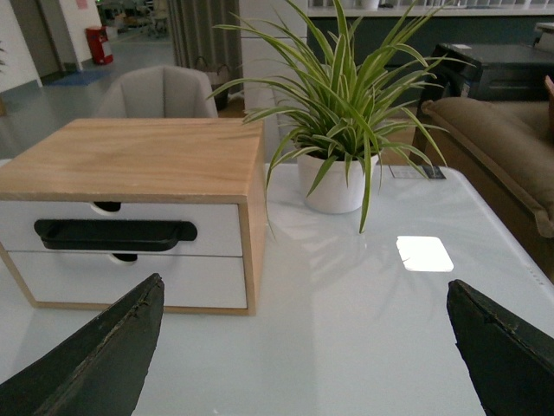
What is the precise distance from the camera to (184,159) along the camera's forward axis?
0.472 metres

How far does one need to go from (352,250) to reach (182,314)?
32.2cm

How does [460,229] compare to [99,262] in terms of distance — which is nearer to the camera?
[99,262]

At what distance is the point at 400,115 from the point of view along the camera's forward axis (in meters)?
0.647

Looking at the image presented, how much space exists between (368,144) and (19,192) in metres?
0.531

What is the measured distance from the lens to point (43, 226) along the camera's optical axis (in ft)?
1.374

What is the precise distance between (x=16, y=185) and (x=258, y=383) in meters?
0.381

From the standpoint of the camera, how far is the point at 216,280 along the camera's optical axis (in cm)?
46.6

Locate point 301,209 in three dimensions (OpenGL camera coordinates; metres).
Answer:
(0.054, 0.006, -0.762)

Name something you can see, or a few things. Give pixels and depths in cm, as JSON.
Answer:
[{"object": "white pot", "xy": [333, 178], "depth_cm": 66.1}, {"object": "brown sofa", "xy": [493, 147], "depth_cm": 124.8}]

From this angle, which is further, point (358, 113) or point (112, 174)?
point (358, 113)

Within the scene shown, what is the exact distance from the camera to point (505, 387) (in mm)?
77

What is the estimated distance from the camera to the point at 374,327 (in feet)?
1.640

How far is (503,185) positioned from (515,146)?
5.75 inches

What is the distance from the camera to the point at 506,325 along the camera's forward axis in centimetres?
7.8

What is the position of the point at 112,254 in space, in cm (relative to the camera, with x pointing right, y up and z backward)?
(-21.8, -5.6, -45.3)

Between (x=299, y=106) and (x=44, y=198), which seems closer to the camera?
(x=44, y=198)

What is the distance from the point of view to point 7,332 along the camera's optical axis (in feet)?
1.586
